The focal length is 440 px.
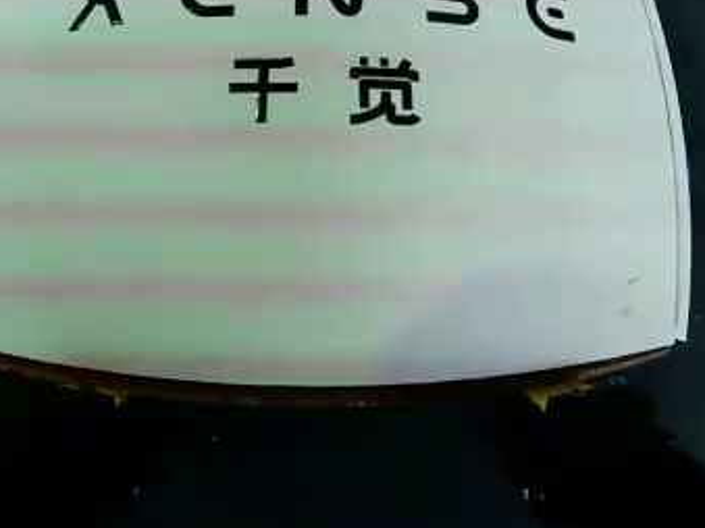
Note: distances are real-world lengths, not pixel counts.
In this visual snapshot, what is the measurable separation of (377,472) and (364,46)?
0.119 metres

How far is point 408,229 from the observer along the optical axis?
76mm

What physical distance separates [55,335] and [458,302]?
76 mm

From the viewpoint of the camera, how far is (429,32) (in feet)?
0.248

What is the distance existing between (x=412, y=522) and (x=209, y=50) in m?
0.148

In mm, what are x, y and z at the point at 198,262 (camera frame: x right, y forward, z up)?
(-26, 72, 0)

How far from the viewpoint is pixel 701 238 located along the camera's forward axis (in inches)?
5.45

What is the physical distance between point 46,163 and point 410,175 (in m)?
0.070

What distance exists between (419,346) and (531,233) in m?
0.030

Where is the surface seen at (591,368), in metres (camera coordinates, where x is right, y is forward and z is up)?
(0.051, 0.083, -0.024)

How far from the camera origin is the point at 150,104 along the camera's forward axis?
0.070 m

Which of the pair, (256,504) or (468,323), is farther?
(256,504)

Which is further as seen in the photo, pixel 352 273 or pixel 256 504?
pixel 256 504

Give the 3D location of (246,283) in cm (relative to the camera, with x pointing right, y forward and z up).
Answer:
(-1.8, 7.3, -0.4)

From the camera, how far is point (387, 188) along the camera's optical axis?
75mm

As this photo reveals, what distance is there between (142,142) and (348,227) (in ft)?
0.132

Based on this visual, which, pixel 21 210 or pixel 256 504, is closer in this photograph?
pixel 21 210

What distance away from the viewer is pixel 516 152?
7.8cm

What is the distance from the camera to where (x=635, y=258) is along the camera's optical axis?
83mm

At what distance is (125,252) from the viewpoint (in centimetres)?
7.1

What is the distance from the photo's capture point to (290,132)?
0.241 feet
